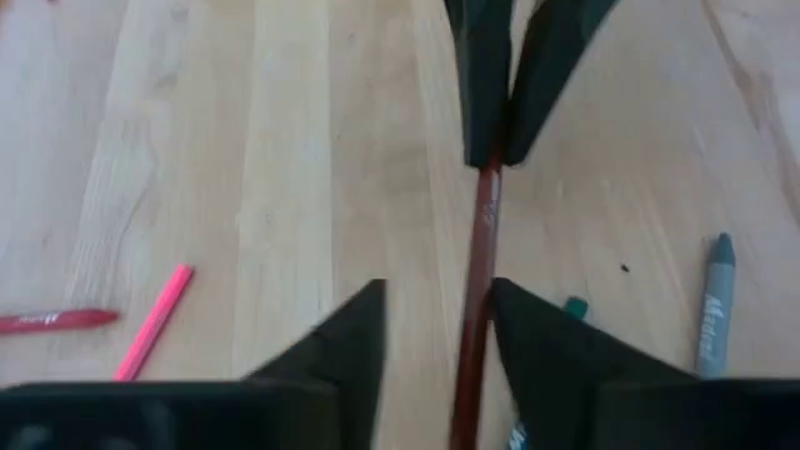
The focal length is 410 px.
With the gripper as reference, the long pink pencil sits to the left.
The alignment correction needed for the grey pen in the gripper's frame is 11 cm to the right and 2 cm down.
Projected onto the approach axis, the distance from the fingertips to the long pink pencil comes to 5 cm.
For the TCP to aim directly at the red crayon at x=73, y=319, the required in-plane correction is 17 cm to the left and 5 cm down.
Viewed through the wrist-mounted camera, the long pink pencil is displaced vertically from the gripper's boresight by 6 cm down.
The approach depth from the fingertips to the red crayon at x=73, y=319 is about 7 cm.
